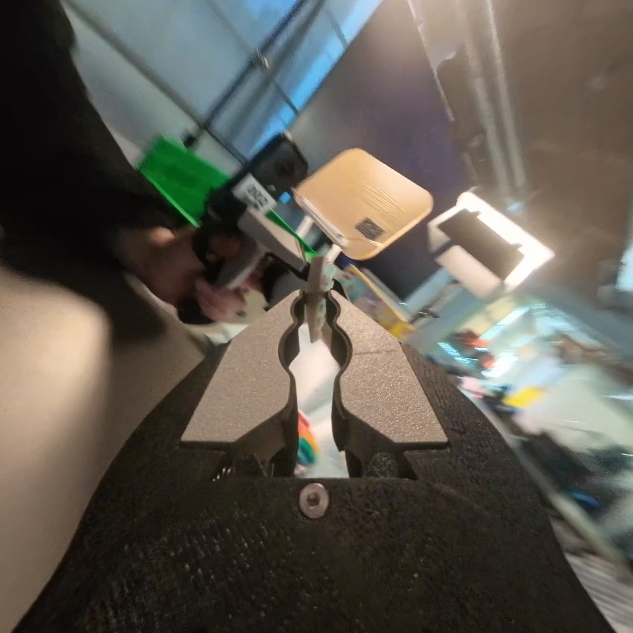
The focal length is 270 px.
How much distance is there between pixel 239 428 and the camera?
67 millimetres

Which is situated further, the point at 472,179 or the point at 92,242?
the point at 472,179

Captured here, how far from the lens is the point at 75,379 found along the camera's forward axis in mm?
165

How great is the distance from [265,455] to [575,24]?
3448 millimetres

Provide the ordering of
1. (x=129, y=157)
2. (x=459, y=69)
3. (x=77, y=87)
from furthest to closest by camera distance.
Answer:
(x=459, y=69)
(x=129, y=157)
(x=77, y=87)

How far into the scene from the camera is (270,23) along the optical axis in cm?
213.8

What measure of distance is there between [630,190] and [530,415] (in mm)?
3848

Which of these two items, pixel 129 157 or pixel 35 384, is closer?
pixel 35 384

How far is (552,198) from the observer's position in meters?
3.319

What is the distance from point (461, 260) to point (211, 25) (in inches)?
106.60

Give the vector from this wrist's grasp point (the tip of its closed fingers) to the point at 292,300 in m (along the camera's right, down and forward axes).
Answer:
(-0.011, 0.006, -0.031)

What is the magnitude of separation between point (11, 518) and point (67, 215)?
24.3 centimetres

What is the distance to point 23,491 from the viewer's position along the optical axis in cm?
11.9

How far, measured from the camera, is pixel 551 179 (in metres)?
3.122

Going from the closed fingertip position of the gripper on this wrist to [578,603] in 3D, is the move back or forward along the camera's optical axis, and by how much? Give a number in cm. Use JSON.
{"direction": "back", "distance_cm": 11.2}

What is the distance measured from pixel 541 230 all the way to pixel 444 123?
3.226 meters

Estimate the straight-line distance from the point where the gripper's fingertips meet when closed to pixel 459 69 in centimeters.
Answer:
189.6

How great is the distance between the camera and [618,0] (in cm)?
171.7

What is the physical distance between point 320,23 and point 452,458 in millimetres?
3310

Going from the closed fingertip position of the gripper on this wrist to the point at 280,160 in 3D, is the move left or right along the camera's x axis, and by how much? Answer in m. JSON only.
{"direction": "left", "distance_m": 0.033}

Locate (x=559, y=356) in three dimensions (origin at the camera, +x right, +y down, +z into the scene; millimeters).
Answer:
(4542, 749, 4968)

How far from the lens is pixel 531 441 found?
8.299 feet

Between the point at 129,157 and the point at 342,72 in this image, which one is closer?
the point at 129,157

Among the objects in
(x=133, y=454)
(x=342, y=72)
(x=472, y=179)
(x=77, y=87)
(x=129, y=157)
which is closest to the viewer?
(x=133, y=454)

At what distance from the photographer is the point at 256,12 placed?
2.075 m

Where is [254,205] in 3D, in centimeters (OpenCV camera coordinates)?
(-6.4, -11.4, 27.4)

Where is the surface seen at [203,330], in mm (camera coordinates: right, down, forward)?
(-123, 15, 289)
